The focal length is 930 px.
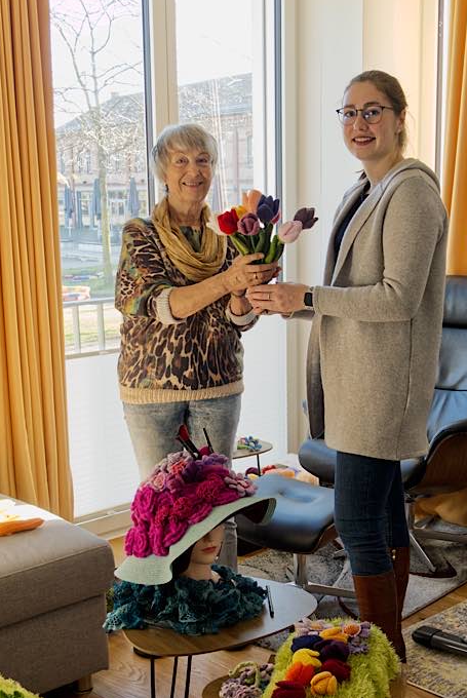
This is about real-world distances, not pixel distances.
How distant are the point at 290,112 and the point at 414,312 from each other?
243 cm

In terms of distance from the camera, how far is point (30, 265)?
312 centimetres

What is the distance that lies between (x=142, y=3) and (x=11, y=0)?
2.55 ft

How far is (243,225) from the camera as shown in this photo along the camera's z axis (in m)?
2.17

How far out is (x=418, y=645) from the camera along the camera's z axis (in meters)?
2.74

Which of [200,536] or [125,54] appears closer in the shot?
[200,536]

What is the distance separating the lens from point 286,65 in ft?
13.9

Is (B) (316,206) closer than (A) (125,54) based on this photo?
No

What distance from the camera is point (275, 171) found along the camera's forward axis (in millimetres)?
4328

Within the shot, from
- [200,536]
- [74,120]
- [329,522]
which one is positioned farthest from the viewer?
[74,120]

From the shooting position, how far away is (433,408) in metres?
3.65

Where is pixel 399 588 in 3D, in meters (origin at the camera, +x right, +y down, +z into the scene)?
(0.45, 0.65, 2.49)

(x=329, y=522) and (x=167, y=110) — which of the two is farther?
(x=167, y=110)

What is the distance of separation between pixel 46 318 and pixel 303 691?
1.91 meters

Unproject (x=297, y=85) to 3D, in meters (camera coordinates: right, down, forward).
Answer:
(0.29, -1.22, 4.30)

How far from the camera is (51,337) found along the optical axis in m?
3.20

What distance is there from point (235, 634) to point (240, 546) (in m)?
1.65

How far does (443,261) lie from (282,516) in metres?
1.09

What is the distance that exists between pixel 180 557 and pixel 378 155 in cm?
105

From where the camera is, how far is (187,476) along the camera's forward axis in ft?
6.40

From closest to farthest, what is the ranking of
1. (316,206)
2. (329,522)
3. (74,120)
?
(329,522) → (74,120) → (316,206)

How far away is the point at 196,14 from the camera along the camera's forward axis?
3825mm

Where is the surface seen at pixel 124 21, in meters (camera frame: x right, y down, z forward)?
(-0.42, -1.26, 3.59)
